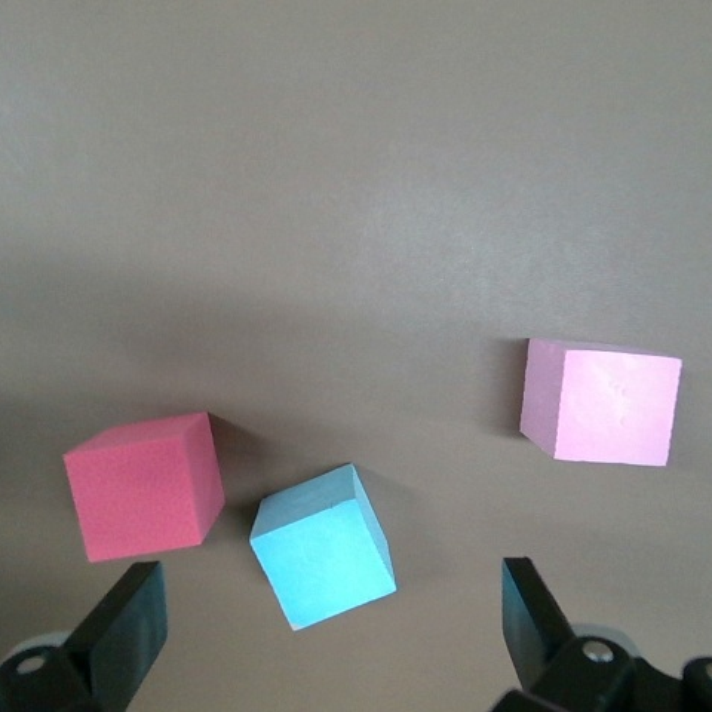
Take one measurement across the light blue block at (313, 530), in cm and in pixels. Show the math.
Physical span ≈ 7.7 cm
Edges: (295, 485), (346, 609)
Span in pixels = √((346 - 295)² + (609 - 485)²) = 134 px
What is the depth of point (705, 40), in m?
0.332
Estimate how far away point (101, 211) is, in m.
0.330
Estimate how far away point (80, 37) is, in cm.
31.7
